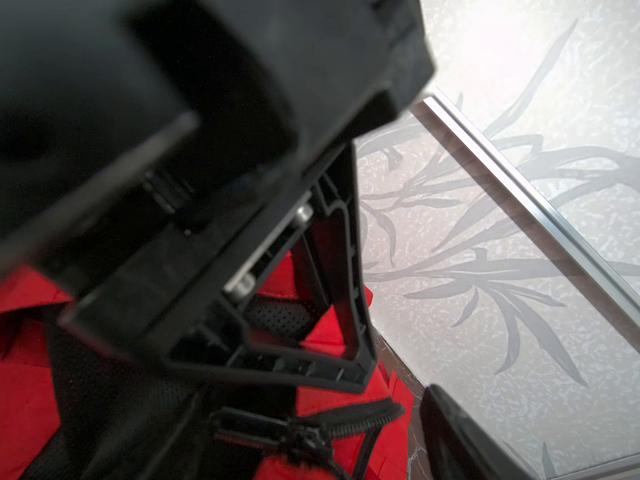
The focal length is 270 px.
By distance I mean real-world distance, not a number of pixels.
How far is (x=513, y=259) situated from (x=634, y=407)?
323 mm

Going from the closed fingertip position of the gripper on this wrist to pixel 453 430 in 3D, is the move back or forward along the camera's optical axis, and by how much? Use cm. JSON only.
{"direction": "back", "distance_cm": 2.2}

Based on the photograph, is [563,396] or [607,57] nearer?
[607,57]

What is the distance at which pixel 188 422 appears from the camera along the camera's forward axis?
0.245 feet

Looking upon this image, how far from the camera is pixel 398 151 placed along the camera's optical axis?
573 millimetres

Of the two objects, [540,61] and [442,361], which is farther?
[442,361]

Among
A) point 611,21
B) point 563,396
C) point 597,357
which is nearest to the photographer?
point 611,21

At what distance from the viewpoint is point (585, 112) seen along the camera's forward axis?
1.485 ft

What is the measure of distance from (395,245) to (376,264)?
61 millimetres

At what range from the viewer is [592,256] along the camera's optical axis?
45.1 cm

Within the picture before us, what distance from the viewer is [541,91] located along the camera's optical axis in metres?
0.468

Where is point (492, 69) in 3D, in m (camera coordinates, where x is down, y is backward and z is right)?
(-0.283, -0.486, 0.304)

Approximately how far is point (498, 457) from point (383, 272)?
1.922 ft

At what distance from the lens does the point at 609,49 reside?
1.406 feet

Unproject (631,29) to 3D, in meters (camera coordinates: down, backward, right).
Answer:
(-0.294, -0.416, 0.463)

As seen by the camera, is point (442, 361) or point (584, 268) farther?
point (442, 361)

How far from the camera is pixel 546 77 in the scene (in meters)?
0.462

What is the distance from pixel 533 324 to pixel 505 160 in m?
0.311

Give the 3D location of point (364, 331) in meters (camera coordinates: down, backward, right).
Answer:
(0.030, -0.095, 0.015)

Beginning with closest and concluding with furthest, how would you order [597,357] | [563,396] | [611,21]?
[611,21] → [597,357] → [563,396]

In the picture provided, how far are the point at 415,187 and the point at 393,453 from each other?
0.443 meters

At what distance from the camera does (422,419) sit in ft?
0.310

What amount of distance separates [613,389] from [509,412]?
0.593 ft

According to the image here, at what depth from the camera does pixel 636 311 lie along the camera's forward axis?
45.0 cm

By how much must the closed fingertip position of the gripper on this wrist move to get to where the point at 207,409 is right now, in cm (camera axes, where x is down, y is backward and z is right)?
(0.1, 0.7, -3.4)

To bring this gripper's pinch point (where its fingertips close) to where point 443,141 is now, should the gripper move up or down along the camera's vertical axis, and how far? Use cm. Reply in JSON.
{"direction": "up", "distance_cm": 23.3}

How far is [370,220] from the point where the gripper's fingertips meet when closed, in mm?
552
